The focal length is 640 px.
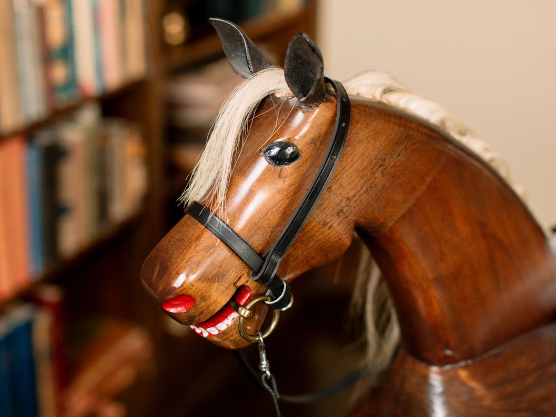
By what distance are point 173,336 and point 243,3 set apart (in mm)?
1029

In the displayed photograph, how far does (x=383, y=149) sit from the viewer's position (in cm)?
71

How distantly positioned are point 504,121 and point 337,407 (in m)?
1.03

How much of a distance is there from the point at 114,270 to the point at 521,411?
3.99ft

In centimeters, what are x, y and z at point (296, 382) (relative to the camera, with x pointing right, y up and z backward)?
(6, -56, -208)

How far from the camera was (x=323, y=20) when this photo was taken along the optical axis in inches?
88.0

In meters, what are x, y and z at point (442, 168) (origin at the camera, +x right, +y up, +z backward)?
(0.19, 0.05, -0.75)

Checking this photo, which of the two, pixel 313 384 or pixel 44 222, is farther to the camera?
pixel 313 384

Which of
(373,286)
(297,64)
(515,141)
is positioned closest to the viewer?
(297,64)

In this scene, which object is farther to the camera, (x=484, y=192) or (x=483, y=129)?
(x=483, y=129)

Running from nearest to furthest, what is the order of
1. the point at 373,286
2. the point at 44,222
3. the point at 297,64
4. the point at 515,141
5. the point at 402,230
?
the point at 297,64 < the point at 402,230 < the point at 373,286 < the point at 44,222 < the point at 515,141

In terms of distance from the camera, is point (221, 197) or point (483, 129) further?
point (483, 129)

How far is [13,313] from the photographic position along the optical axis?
1.39m

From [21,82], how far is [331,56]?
1.25 metres

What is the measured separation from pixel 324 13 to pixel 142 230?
3.42ft

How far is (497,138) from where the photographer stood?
2.02 metres

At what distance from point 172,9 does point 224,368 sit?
3.67ft

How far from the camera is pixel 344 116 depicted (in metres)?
0.67

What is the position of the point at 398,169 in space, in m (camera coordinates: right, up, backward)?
(0.14, 0.04, -0.72)

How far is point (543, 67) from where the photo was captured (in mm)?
1886

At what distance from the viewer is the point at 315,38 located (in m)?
2.24

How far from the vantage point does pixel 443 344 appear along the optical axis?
82 centimetres

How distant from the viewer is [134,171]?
5.28ft
